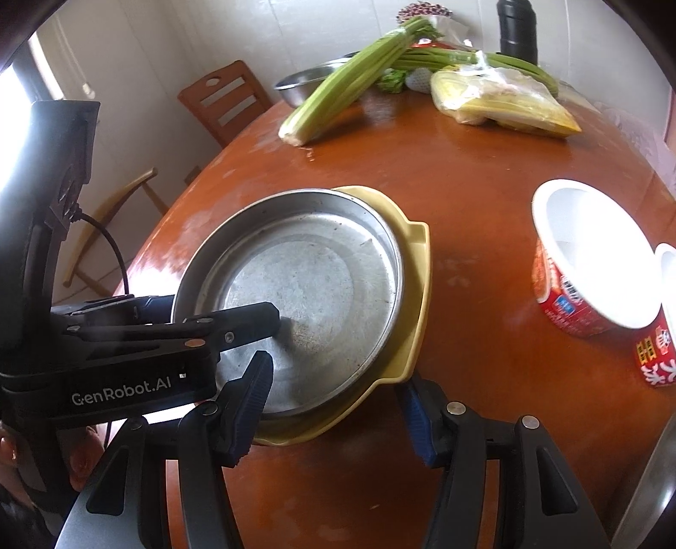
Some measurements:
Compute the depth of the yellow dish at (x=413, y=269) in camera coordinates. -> Around 11.7cm
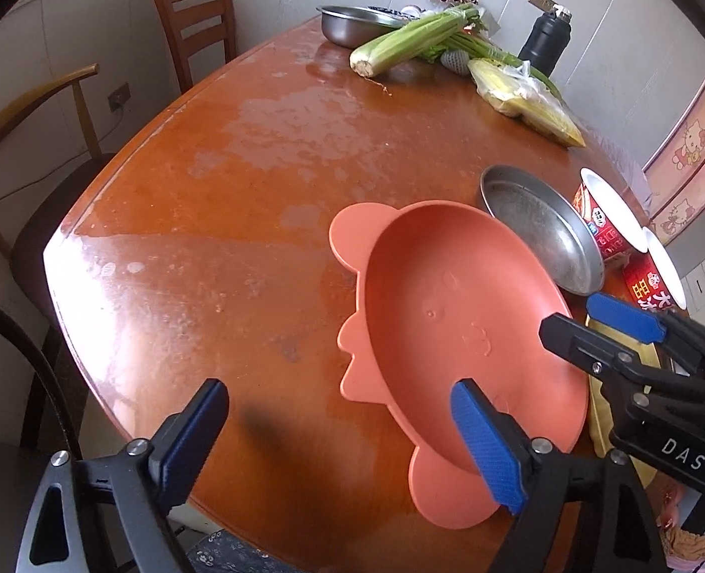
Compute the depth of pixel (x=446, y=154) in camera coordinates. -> Around 26.1cm
